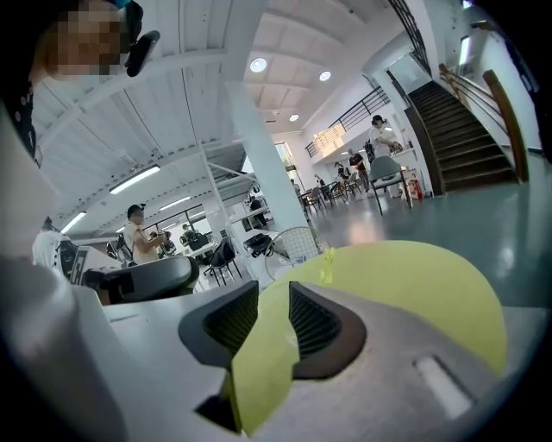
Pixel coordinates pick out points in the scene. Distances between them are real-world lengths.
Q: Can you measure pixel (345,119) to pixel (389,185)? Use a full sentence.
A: distance from pixel (345,119) to pixel (389,185) is roughly 537 cm
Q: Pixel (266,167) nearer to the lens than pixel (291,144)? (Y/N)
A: Y
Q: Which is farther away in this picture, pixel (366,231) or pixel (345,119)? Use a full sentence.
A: Measured from the camera, the farther of pixel (366,231) and pixel (345,119) is pixel (345,119).
